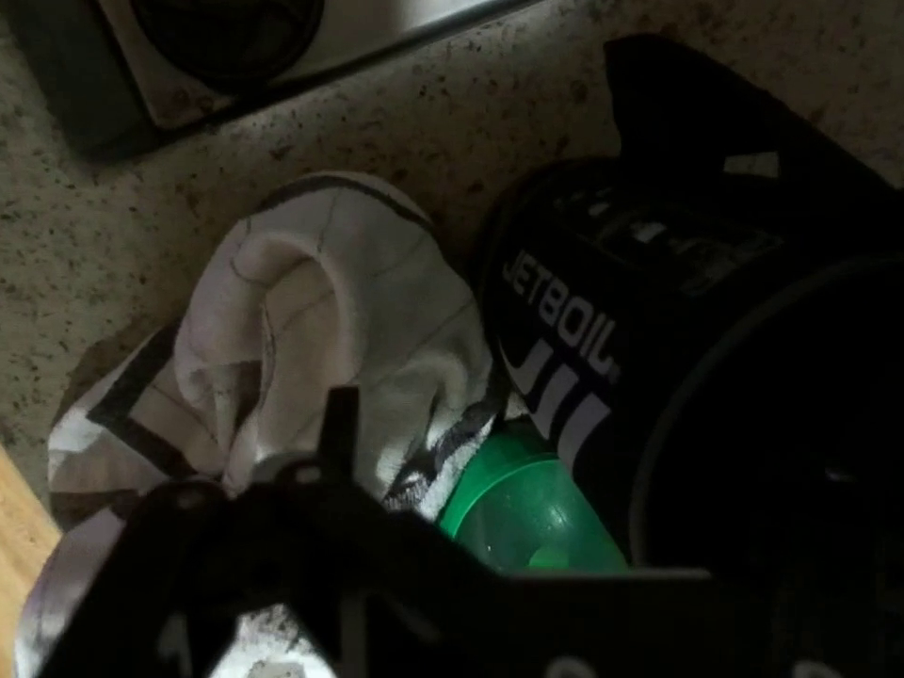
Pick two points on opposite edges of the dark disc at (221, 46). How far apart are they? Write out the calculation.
True span ≈ 8.4 cm
Endpoints: (155, 46), (307, 46)
Span in pixels = 307 − 155 = 152 px
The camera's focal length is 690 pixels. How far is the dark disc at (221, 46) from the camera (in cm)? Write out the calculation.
Distance from the camera = focal length × true span ÷ span in pixels = 690 × 8.4 ÷ 152 = 38.1 cm
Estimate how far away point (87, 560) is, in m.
0.291
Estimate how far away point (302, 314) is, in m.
0.242
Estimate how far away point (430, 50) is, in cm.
26.9
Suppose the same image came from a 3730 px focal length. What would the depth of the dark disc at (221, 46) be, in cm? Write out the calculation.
Distance from the camera = focal length × true span ÷ span in pixels = 3730 × 8.4 ÷ 152 = 206.1 cm
